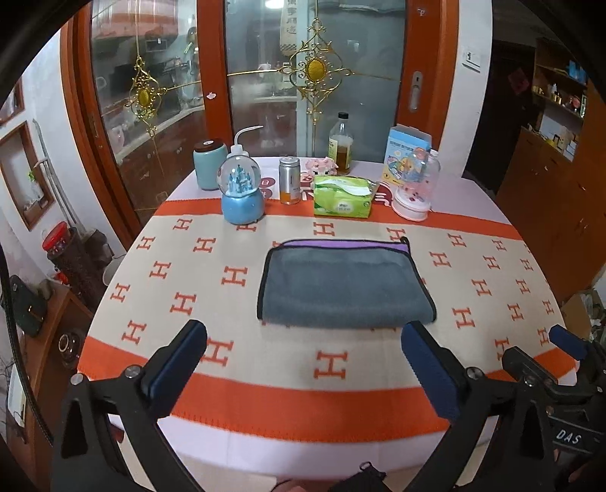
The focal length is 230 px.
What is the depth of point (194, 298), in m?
0.39
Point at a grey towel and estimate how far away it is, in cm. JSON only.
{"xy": [343, 285], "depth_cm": 39.8}
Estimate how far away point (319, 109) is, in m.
0.71
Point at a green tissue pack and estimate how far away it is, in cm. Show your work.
Location: (343, 196)
Opposite edges: (312, 194), (373, 199)
Size in pixels = √((373 − 312)² + (199 − 194)²) = 61 px
Physical size ≈ 14.1 cm
Depth = focal length × physical size / size in pixels = 230 × 14.1 / 61 = 53.2 cm
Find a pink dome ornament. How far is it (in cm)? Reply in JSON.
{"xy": [415, 186], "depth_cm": 50.8}
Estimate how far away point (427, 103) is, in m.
0.62
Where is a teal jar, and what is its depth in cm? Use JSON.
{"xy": [206, 164], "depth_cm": 58.0}
